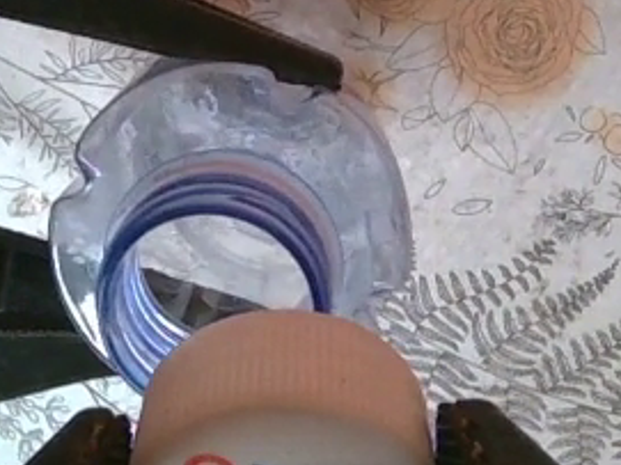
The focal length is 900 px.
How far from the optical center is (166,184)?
122 mm

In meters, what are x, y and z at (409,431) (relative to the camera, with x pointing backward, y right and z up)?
(-0.091, 0.010, -0.020)

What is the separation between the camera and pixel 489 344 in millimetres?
305

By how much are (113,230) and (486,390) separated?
212 mm

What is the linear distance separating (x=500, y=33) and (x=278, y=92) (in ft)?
0.518

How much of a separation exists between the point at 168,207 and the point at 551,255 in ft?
0.658

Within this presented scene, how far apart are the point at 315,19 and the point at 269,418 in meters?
0.205

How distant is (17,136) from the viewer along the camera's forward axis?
28.8 centimetres

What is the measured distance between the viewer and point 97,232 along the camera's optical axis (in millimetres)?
129

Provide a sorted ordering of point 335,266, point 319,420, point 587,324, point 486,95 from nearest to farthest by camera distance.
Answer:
point 319,420, point 335,266, point 486,95, point 587,324

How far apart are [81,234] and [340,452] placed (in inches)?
2.33

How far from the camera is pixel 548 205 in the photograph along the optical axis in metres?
0.291

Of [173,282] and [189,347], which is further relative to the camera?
[173,282]

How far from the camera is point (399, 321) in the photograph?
0.304 m

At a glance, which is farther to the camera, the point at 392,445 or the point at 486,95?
the point at 486,95

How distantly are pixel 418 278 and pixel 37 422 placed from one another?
0.143 metres

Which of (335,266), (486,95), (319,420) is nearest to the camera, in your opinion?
(319,420)

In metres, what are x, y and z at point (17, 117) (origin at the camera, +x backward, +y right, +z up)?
(-0.286, -0.096, 0.038)

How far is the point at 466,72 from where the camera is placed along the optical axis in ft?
0.914

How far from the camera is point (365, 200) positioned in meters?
0.132

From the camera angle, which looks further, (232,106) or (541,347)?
(541,347)

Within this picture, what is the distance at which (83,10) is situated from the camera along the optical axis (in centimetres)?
13.2

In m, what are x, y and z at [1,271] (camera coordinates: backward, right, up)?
(-0.178, -0.062, -0.008)
